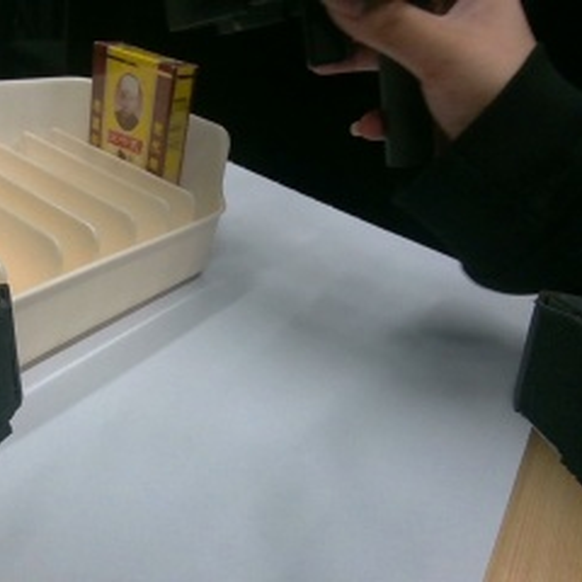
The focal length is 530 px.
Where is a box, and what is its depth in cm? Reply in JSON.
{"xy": [141, 78], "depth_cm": 30.3}
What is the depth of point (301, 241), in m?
0.430
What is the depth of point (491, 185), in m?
0.235
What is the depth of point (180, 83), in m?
0.297
